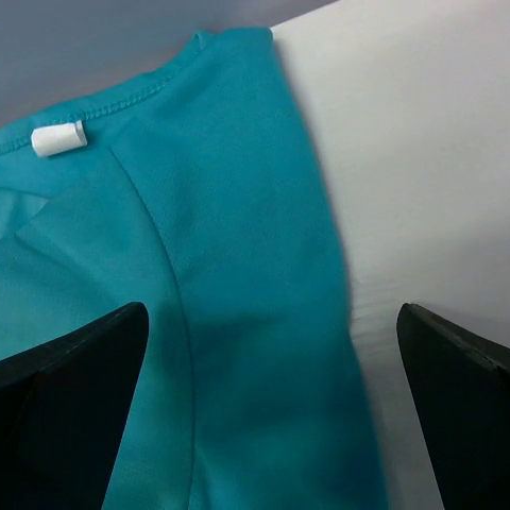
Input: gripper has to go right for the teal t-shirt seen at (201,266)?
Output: no
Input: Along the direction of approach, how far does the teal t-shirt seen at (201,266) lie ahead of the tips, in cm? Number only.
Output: 2.0
